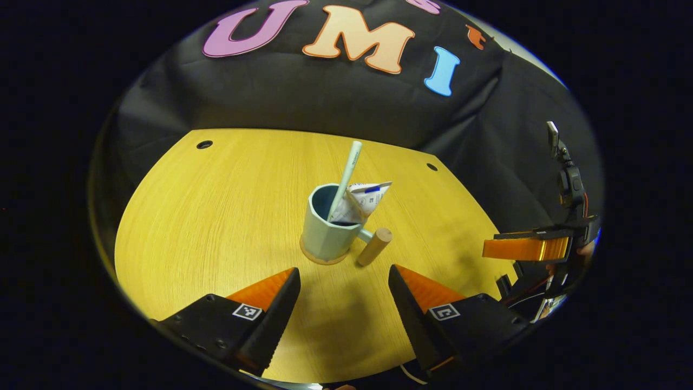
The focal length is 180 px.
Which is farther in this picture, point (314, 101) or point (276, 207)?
point (314, 101)

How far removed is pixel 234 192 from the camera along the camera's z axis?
0.30 meters

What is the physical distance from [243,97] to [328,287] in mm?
592

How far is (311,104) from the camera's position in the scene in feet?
1.53

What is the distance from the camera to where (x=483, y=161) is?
0.69 metres

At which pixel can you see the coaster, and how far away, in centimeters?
(322, 261), 25.0 centimeters

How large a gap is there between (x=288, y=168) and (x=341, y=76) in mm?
368

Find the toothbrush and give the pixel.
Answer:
(344, 178)

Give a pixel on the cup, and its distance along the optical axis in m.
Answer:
[328,229], 0.187 m

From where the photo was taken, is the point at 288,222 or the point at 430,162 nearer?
the point at 288,222

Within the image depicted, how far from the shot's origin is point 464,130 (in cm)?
68.6

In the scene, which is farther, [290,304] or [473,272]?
[473,272]

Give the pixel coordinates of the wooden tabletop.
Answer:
(216,216)

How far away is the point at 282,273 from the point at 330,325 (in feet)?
0.47

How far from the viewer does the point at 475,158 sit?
2.376 feet

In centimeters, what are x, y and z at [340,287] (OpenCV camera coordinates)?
(-1.0, 14.9, 22.9)

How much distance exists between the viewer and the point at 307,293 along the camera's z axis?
20.8 cm

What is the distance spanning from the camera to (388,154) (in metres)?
0.61

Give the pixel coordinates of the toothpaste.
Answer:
(364, 198)

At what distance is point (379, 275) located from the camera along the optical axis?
0.854 feet

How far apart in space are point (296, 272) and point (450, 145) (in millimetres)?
940

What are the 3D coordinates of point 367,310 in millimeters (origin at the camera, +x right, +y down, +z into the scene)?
(30, 187, 210)
